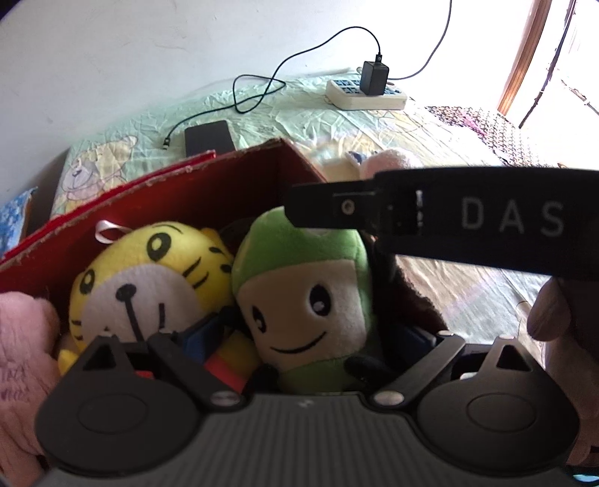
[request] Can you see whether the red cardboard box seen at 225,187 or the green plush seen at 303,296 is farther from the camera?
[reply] the red cardboard box
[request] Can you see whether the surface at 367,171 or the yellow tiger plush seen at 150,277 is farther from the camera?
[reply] the surface at 367,171
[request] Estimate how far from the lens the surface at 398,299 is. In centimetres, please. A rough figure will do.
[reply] about 13 cm
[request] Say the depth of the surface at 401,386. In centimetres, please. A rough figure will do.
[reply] about 7 cm
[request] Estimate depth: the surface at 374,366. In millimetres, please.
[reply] about 109 mm
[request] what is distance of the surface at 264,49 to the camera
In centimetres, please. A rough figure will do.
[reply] about 47 cm
